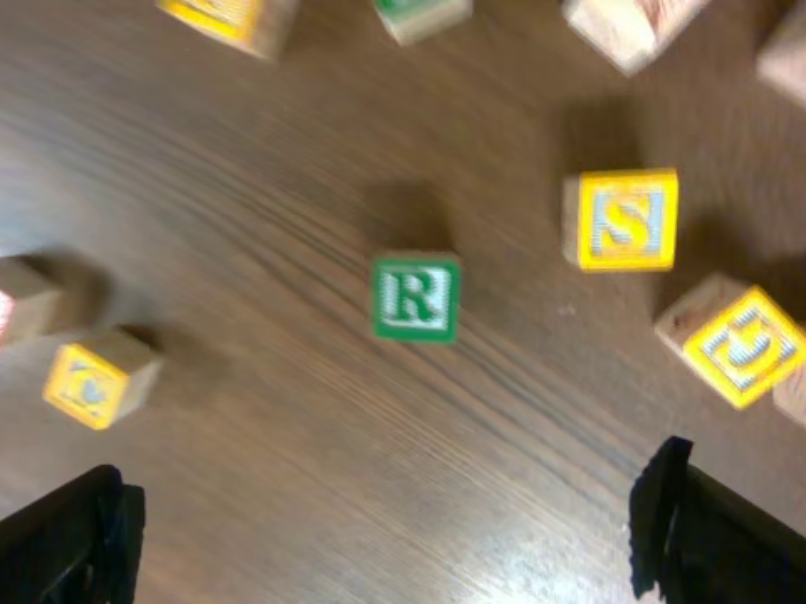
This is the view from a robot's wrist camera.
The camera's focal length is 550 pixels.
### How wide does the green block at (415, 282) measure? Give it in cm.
3.1

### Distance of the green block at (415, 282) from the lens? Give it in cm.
19.9

